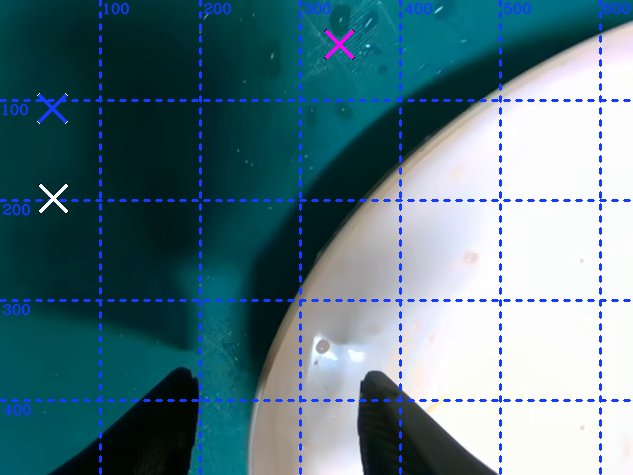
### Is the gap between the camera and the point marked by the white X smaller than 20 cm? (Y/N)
Y

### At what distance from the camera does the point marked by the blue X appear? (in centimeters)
8 cm

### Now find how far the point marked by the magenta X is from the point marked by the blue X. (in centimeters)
6 cm

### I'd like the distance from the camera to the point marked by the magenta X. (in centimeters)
8 cm

